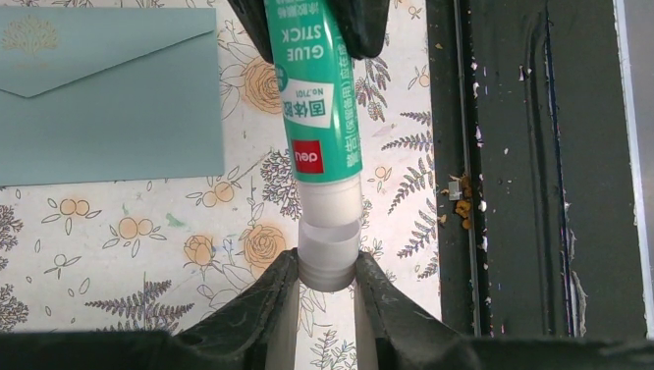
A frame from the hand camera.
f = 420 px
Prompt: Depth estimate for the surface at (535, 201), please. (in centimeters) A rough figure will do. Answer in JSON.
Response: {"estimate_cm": 29}

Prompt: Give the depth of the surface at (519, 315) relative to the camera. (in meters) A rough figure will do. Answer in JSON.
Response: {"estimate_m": 0.28}

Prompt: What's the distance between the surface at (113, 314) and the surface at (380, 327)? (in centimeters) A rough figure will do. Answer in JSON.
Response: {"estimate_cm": 22}

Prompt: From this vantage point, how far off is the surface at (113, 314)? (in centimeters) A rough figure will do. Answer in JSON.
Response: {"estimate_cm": 24}

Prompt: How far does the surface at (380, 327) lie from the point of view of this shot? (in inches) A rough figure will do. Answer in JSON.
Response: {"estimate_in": 3}

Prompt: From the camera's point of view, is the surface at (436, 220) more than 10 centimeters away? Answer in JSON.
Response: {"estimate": true}

